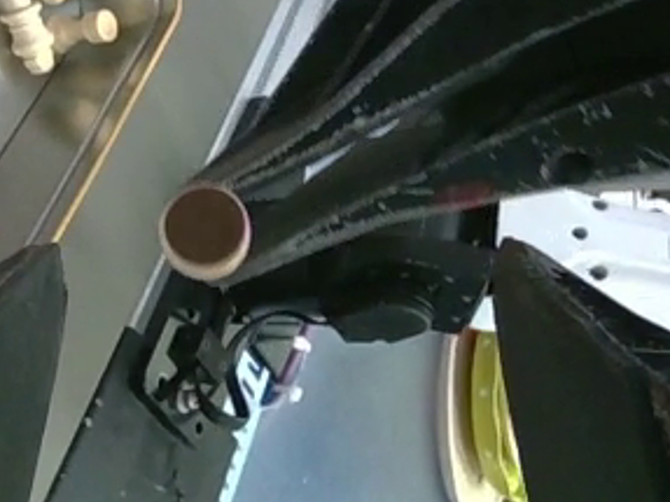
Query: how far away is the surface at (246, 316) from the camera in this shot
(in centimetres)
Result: 48.3 cm.
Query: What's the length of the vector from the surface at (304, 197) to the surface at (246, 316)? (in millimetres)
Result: 296 mm.
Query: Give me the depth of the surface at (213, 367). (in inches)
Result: 18.3 in.
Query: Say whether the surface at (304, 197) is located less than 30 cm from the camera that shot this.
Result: Yes.
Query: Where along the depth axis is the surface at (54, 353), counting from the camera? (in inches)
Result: 5.6 in.
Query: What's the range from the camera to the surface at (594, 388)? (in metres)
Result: 0.102 m.
